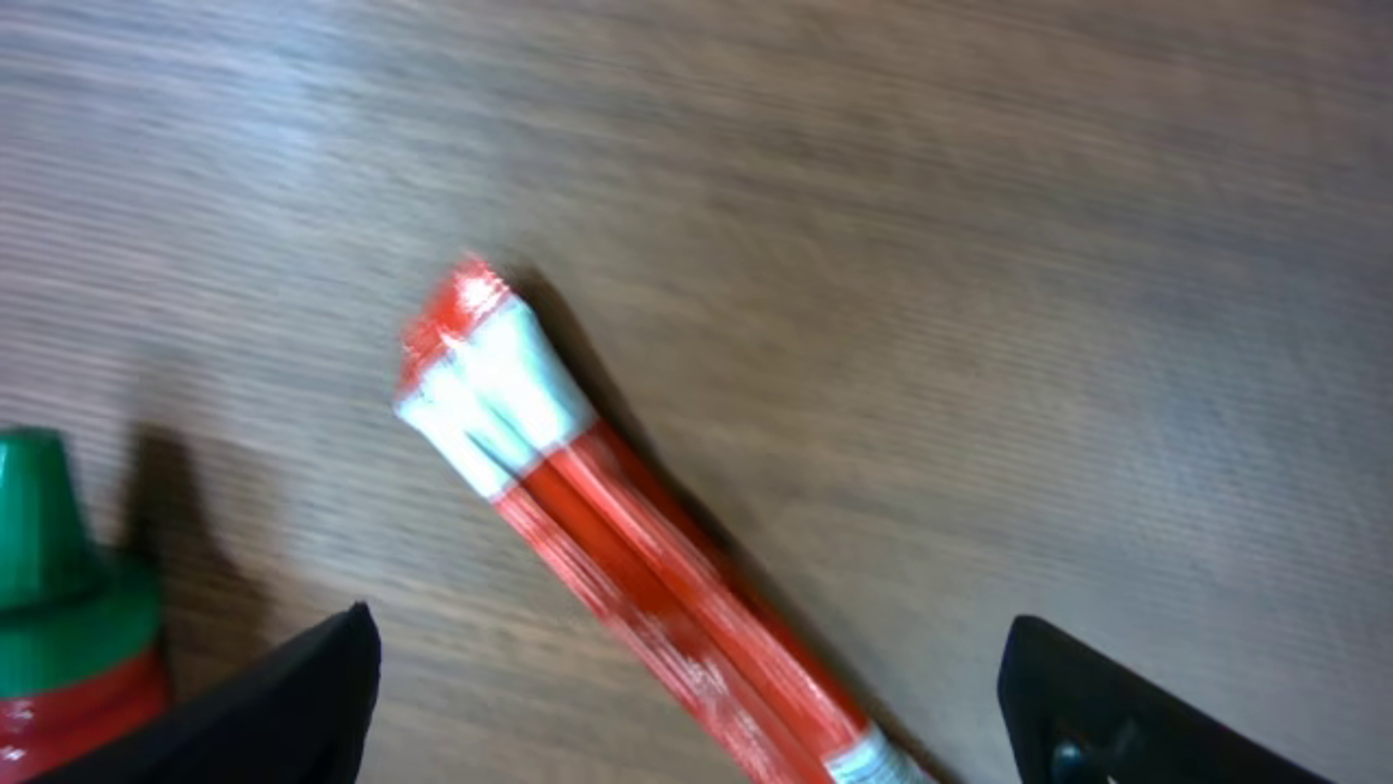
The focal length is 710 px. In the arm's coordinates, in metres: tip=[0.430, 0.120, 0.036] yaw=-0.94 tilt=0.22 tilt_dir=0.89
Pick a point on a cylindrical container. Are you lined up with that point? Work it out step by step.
Cylindrical container: at (83, 682)
Going straight down, the gripper lands at: (702, 527)
Offset right in the picture ≈ -0.113 m
Offset up in the picture ≈ -0.026 m
Picture right, in the arm's axes = (cos(yaw), sin(yaw)) = (cos(-0.94), sin(-0.94)) = (0.590, -0.808)
Picture up, in the arm's axes = (-sin(yaw), cos(yaw)) = (0.808, 0.590)
Move = offset right · picture right + offset up · picture up = -0.113 · (0.590, -0.808) + (-0.026) · (0.808, 0.590) = (-0.088, 0.076) m
New position = tip + move = (0.430, 0.120) + (-0.088, 0.076) = (0.342, 0.196) m
Length of the move = √((-0.088)² + 0.076²) = 0.116 m
Lined up (within 0.02 m)? 0.116 ≥ 0.02, so no
